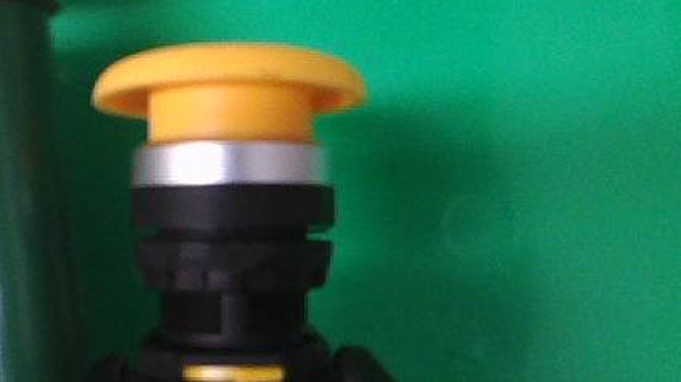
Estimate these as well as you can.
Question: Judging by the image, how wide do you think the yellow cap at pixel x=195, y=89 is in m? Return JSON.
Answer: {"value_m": 0.012}

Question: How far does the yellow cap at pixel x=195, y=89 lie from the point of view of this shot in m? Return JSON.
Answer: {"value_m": 0.101}

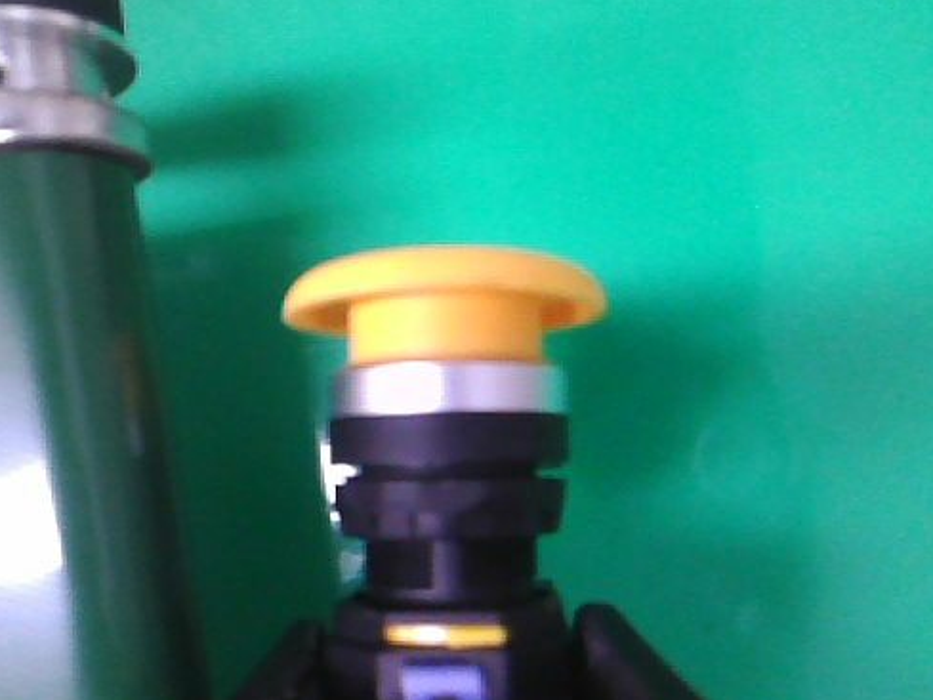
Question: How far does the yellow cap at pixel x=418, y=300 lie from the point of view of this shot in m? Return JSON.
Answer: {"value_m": 0.106}

